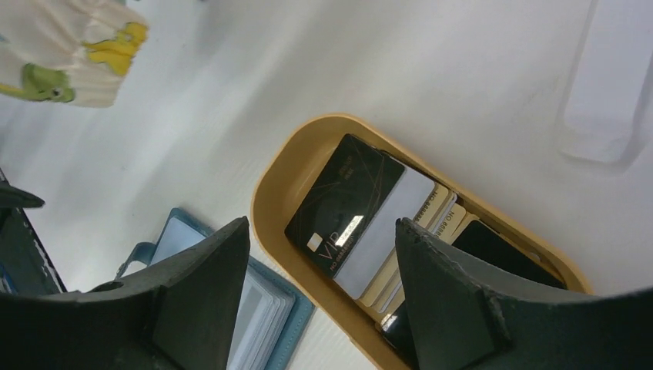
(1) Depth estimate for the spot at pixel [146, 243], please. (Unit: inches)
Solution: Approximately 11.8 in.
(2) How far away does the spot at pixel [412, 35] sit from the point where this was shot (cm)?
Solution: Maybe 23.6 cm.
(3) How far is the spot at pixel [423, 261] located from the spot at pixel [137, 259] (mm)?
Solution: I'd say 269 mm.
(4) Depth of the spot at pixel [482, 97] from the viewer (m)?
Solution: Maybe 0.211 m.
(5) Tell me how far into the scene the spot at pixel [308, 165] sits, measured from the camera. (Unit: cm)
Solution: It's about 23.6 cm away.
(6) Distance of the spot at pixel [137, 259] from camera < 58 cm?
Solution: Yes
